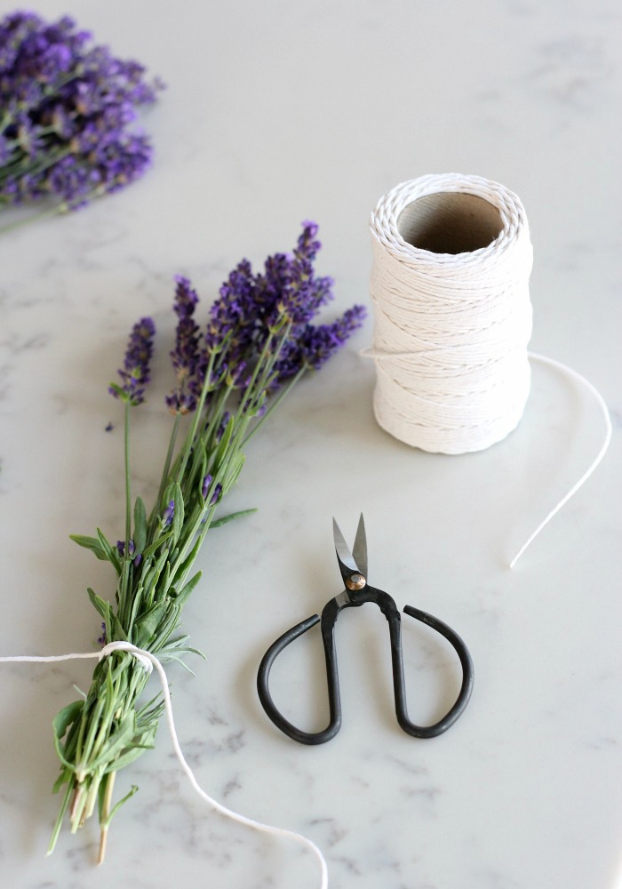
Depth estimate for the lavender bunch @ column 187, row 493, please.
The depth is 61.6 centimetres.
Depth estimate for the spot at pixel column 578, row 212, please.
The depth is 74.5 centimetres.
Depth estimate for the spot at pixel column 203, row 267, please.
The depth is 74.5 centimetres.
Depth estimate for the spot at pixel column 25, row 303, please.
The depth is 73.3 centimetres.
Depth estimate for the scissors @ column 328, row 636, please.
The depth is 58.1 centimetres.
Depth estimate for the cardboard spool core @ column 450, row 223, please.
The depth is 62.9 centimetres.
